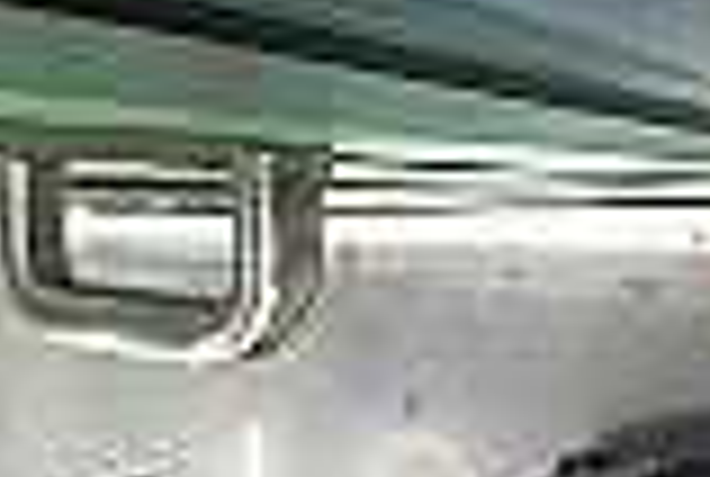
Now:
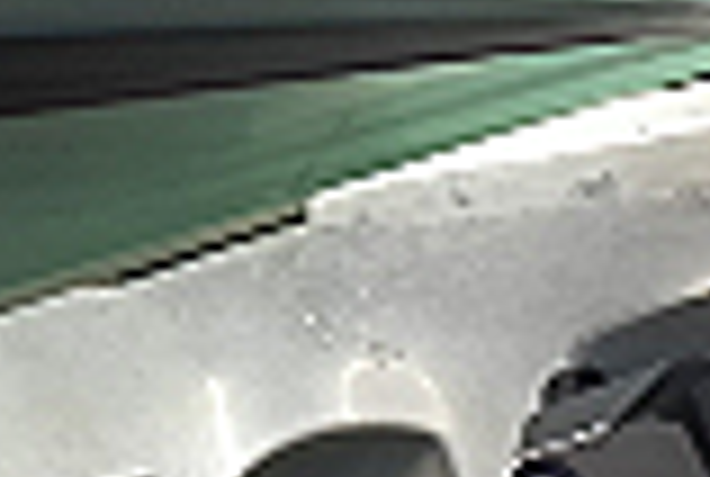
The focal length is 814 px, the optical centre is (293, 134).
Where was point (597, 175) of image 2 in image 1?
[643, 276]
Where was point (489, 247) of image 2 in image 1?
[532, 323]
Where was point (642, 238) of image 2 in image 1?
[678, 343]
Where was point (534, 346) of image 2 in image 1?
[557, 426]
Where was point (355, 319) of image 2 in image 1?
[393, 368]
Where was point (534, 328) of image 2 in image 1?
[561, 409]
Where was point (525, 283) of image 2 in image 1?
[560, 364]
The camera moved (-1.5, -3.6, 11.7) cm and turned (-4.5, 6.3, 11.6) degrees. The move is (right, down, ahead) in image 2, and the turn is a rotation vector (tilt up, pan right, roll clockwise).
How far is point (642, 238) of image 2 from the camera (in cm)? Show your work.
In image 1: (678, 343)
Lens distortion: small
Corrected for the turn = (678, 343) rotated by (4.5, -6.3, -11.6) degrees = (595, 201)
Disparity in x = 595 − 642 = -47 px
Pixels from centre = 595 − 293 = 302 px
Depth = (focal length × move right − pixels from centre × move ahead) ÷ disparity = (814 × (-1.5) − 302 × 11.7) ÷ (-47) = (-1221 − 3533.4) ÷ (-47) = -4754.4 ÷ (-47) = 101.2 cm
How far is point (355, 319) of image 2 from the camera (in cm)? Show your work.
In image 1: (393, 368)
Lens distortion: small
Corrected for the turn = (393, 368) rotated by (4.5, -6.3, -11.6) degrees = (340, 283)
Disparity in y = 283 − 319 = -36 px
Pixels from centre = 283 − 134 = 149 px
Depth = (focal length × move down − pixels from centre × move ahead) ÷ disparity = (814 × (-3.6) − 149 × 11.7) ÷ (-36) = (-2930.4 − 1743.3) ÷ (-36) = -4673.7 ÷ (-36) = 129.8 cm
